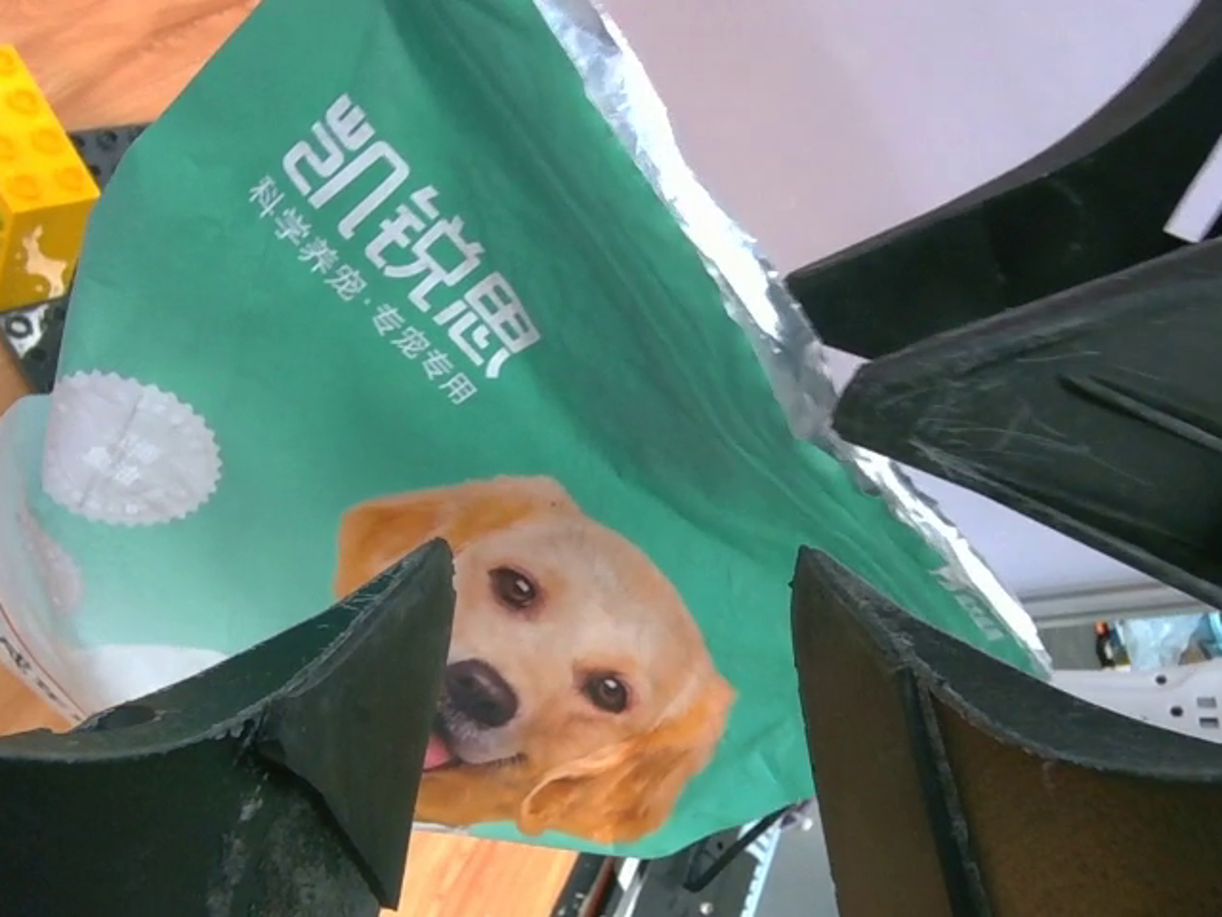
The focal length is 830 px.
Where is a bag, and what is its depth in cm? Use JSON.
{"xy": [436, 325], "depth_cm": 17.8}
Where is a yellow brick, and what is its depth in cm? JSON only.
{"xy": [2, 144], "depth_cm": 30.3}
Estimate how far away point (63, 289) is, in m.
0.386
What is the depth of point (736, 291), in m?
0.147
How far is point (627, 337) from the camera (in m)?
0.172
